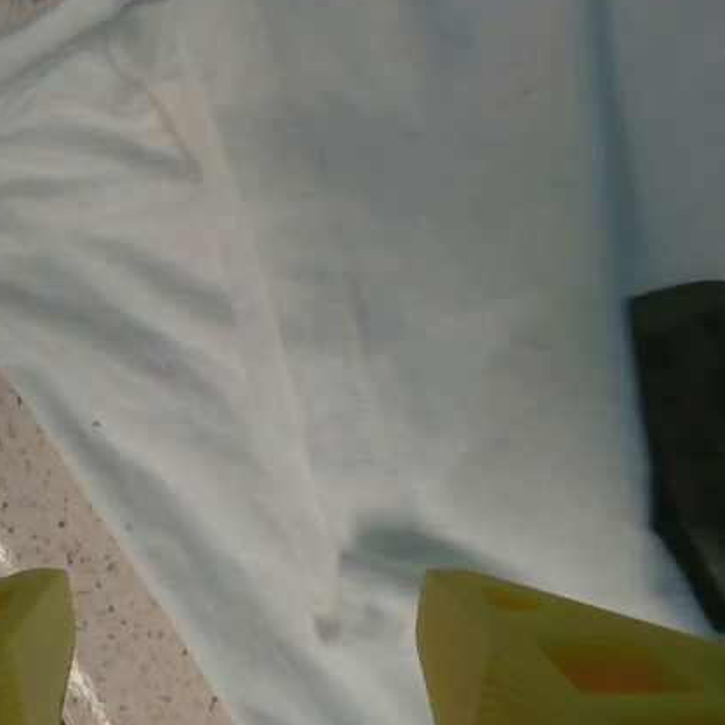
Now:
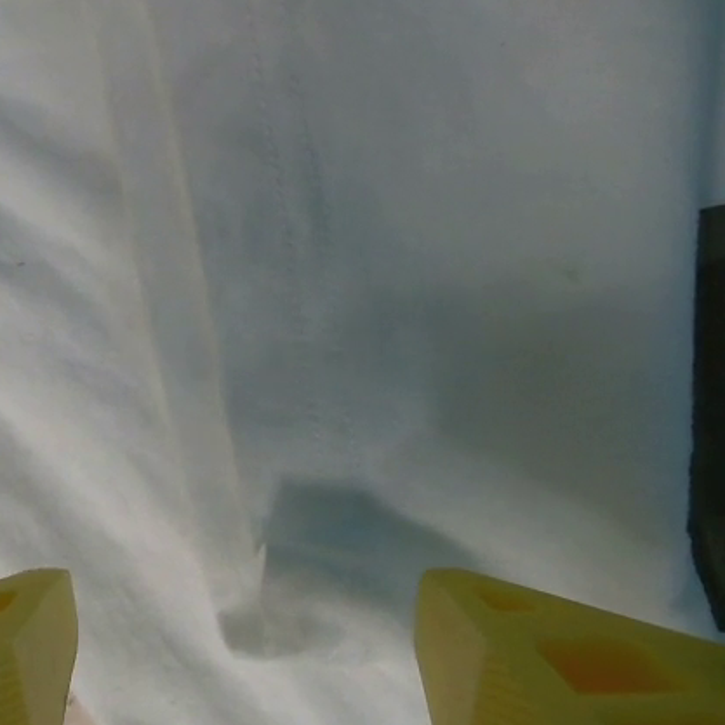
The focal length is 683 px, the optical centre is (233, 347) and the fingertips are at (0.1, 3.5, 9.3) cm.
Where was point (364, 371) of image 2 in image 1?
[404, 426]
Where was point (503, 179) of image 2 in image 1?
[482, 285]
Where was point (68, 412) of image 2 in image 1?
[203, 468]
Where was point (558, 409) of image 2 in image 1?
[547, 443]
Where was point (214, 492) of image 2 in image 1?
[305, 523]
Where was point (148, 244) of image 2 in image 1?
[251, 347]
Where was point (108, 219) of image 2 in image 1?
[225, 333]
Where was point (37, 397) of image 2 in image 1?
[182, 458]
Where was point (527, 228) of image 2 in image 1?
[505, 316]
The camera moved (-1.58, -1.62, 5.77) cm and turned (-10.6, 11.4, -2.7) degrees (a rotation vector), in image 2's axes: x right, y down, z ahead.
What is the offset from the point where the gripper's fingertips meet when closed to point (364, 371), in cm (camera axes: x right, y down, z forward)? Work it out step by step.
In image 1: (404, 426)
Lens distortion: small
With the camera's turn undone = (404, 426) rotated by (10.6, -11.4, 2.7) degrees = (263, 303)
Parallax in x = 263 − 364 = -101 px
Pixels from centre = 263 − 233 = 30 px
Depth = (focal length × move right − pixels from centre × move ahead) ÷ parallax = (683 × (-1.58) − 30 × 5.77) ÷ (-101) = (-1079.14 − 173.1) ÷ (-101) = -1252.24 ÷ (-101) = 12.4 cm
Right of the camera = (x − centre x) × depth ÷ focal length = (364 − 233) × 12.4 ÷ 683 = 2.4 cm
Down from the camera = (y − centre y) × depth ÷ focal length = (371 − 347) × 12.4 ÷ 683 = 0.4 cm
From the fingertips = (right, down, depth) − fingertips = (2.4, 0.4, 12.4) − (0.1, 3.5, 9.3) = (2.3, -3.1, 3.1) cm
Between the fingers? no
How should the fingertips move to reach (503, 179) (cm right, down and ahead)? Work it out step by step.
In image 1: (482, 285)
Lens distortion: small
With the camera's turn undone = (482, 285) rotated by (10.6, -11.4, 2.7) degrees = (347, 169)
Parallax in x = 347 − 503 = -156 px
Pixels from centre = 347 − 233 = 114 px
Depth = (focal length × move right − pixels from centre × move ahead) ÷ parallax = (683 × (-1.58) − 114 × 5.77) ÷ (-156) = (-1079.14 − 657.78) ÷ (-156) = -1736.92 ÷ (-156) = 11.1 cm
Right of the camera = (x − centre x) × depth ÷ focal length = (503 − 233) × 11.1 ÷ 683 = 4.4 cm
Down from the camera = (y − centre y) × depth ÷ focal length = (179 − 347) × 11.1 ÷ 683 = -2.7 cm
From the fingertips = (right, down, depth) − fingertips = (4.4, -2.7, 11.1) − (0.1, 3.5, 9.3) = (4.3, -6.2, 1.8) cm
Between the fingers? no
